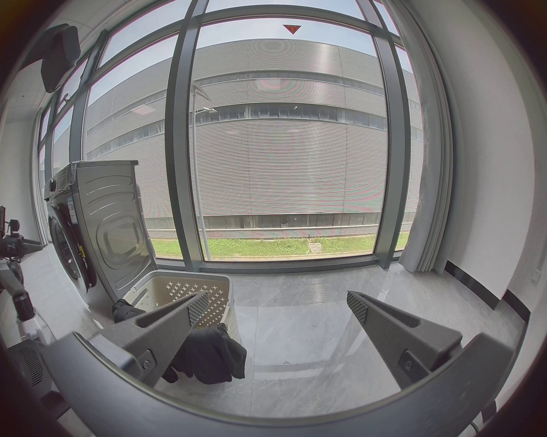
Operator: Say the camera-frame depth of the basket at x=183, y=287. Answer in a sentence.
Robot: From the viewpoint of this photo, the basket at x=183, y=287 is 50.8 cm away.
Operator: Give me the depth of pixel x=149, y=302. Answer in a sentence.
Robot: The distance between the camera and pixel x=149, y=302 comes out to 42.2 cm.
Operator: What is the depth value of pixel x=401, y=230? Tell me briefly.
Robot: The distance from the camera to pixel x=401, y=230 is 99.6 cm.
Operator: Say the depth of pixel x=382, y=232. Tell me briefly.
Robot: Pixel x=382, y=232 has a depth from the camera of 100.7 cm.
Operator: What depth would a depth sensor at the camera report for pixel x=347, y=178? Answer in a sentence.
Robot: In this image, the depth of pixel x=347, y=178 is roughly 93.2 cm.
